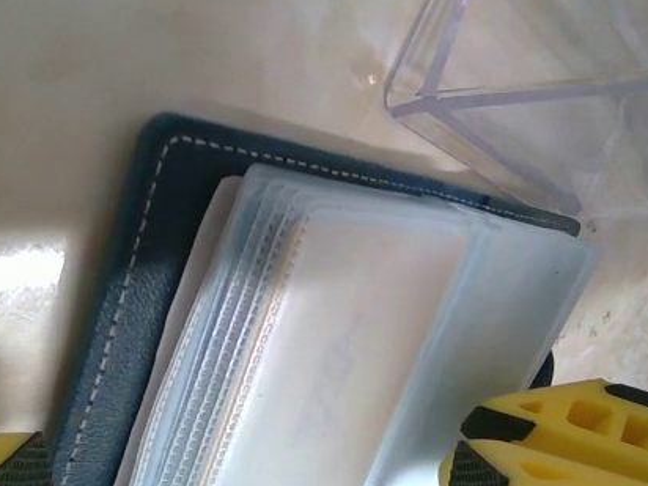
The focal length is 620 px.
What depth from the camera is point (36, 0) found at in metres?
0.073

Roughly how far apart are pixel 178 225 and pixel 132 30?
0.030m

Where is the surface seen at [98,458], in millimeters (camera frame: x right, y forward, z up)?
(-39, 104, -38)

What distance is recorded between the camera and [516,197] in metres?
0.186

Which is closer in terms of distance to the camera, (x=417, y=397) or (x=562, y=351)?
(x=417, y=397)

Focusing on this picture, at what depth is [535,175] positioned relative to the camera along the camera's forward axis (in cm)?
18.8

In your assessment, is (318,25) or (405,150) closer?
(318,25)

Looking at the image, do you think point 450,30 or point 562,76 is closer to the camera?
point 450,30

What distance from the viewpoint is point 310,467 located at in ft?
0.447

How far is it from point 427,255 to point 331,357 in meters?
0.030

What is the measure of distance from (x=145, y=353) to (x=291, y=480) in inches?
2.01

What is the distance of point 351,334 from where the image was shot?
0.410 ft

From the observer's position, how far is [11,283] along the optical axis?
8.5 cm

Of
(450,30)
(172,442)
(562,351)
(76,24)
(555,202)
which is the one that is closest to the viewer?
(76,24)

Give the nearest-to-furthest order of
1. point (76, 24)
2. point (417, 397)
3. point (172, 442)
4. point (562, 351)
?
point (76, 24), point (172, 442), point (417, 397), point (562, 351)

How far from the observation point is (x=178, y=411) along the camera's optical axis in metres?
0.104

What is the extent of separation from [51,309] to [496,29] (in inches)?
4.41

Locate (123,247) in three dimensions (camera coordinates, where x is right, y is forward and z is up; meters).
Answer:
(-0.031, 0.093, -0.001)

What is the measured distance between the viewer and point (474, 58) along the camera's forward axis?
143 mm

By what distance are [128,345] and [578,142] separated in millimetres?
156

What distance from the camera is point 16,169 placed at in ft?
0.260

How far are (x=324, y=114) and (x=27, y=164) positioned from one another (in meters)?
0.056

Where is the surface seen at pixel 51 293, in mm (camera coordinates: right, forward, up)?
(-42, 91, -8)
